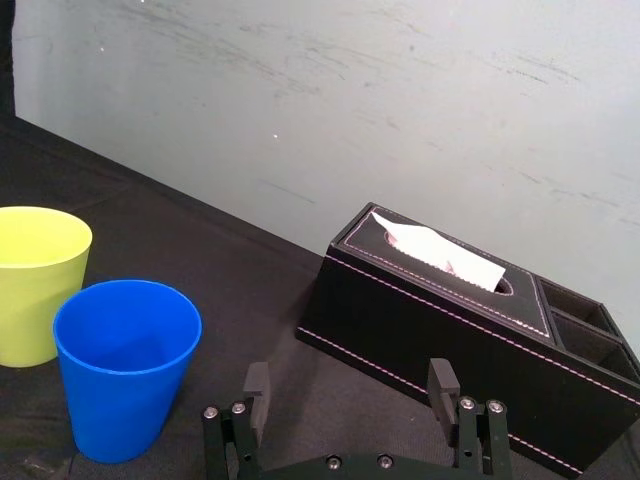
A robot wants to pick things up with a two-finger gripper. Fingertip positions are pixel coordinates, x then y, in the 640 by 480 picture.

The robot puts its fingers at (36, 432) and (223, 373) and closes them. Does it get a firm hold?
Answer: Yes

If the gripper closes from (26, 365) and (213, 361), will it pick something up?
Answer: Yes

